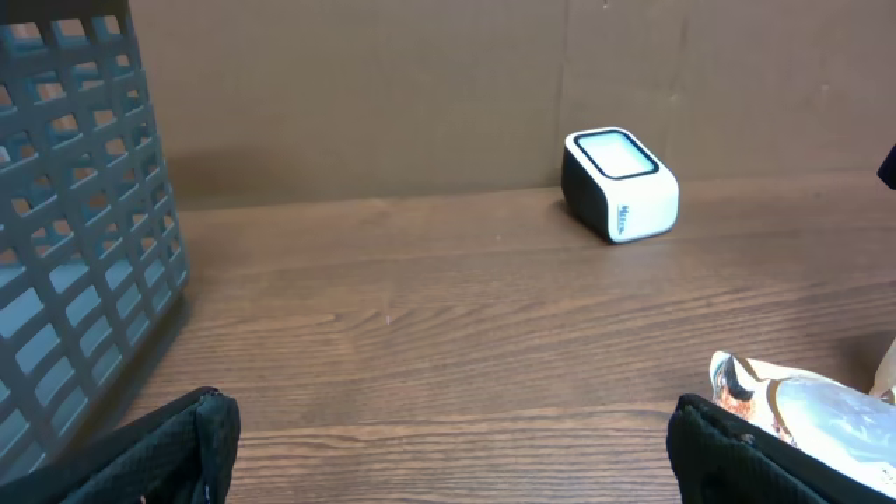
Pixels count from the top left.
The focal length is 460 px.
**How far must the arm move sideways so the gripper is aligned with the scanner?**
right 7.0 inches

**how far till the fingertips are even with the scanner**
15.0 inches

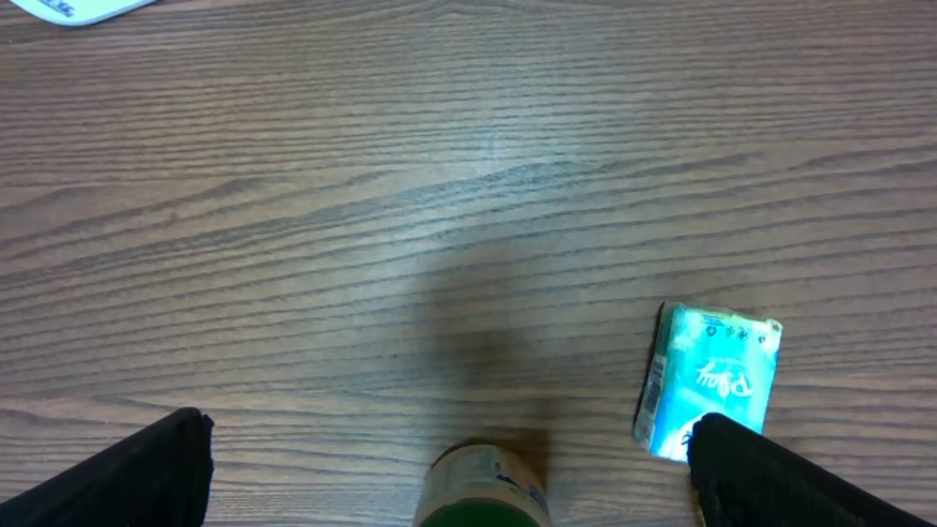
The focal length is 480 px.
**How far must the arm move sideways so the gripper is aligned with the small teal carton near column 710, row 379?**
right 4.5 inches

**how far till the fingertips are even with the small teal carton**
4.3 inches

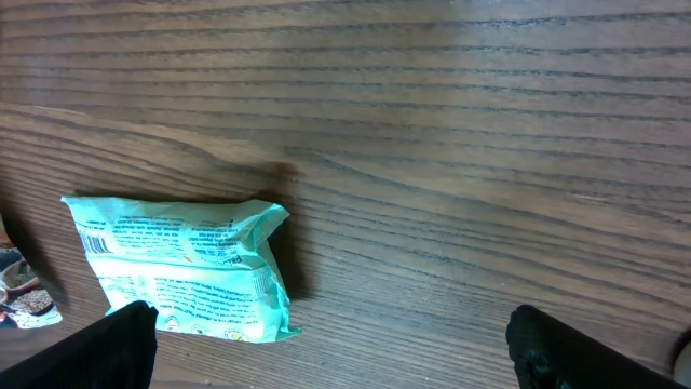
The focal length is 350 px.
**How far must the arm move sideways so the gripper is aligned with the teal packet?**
left 3.1 inches

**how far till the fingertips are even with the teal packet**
2.5 inches

